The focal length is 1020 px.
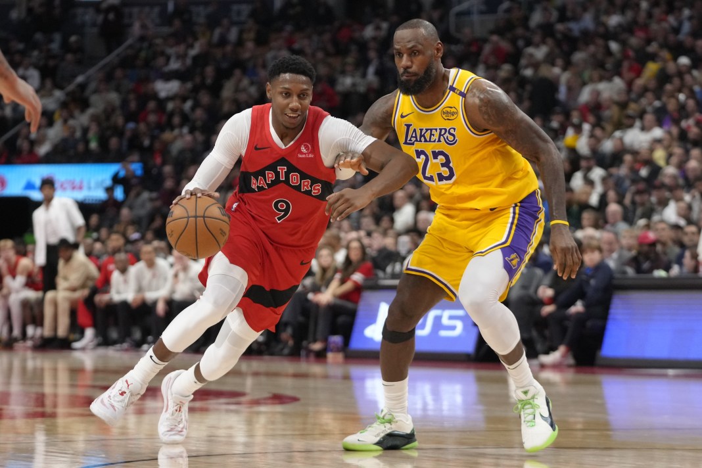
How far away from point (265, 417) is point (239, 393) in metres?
1.73

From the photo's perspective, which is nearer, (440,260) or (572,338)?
(440,260)

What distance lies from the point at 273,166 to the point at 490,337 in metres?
1.44

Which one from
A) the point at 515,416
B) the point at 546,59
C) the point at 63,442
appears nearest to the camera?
the point at 63,442

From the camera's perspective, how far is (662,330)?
10609mm

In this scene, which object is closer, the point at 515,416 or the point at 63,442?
the point at 63,442

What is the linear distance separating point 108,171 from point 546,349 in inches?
435

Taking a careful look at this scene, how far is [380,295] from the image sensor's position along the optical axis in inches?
490

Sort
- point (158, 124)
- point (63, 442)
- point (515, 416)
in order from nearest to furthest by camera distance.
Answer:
point (63, 442) < point (515, 416) < point (158, 124)

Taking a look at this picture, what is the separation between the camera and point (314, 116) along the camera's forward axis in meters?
5.50

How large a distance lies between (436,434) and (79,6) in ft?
72.1

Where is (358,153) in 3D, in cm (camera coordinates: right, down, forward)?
(4, -41, 521)

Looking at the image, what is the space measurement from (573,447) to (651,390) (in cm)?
353

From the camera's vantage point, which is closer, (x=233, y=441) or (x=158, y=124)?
(x=233, y=441)

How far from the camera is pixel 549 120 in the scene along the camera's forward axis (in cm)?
1622

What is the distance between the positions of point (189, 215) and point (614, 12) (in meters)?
14.2

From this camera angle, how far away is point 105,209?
63.3 ft

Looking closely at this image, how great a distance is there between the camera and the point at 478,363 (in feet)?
38.4

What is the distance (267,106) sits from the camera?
559cm

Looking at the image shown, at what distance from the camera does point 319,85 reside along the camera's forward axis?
19.5 meters

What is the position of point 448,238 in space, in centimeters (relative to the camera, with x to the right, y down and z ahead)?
(51, 3, 533)

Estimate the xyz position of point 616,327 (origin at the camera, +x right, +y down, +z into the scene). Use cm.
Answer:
(286, 101, 1098)

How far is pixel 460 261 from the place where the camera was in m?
5.28
